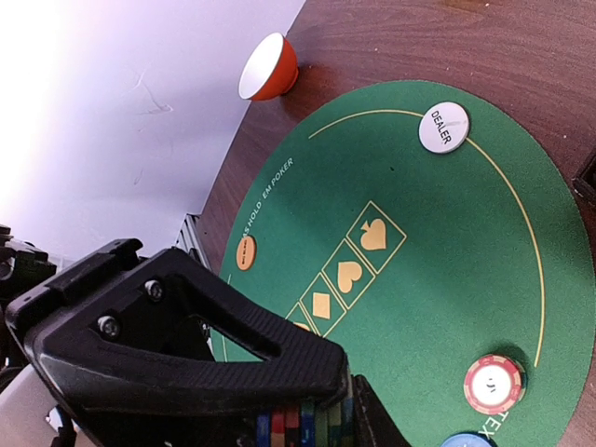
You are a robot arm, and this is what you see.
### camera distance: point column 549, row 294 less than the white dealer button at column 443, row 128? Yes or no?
Yes.

